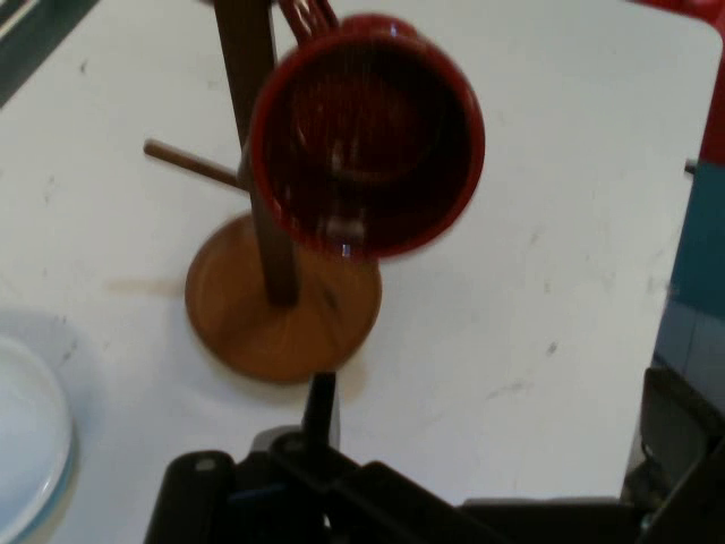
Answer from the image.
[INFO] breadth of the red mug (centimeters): 10.0
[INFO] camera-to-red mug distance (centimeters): 35.7
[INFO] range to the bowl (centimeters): 46.9
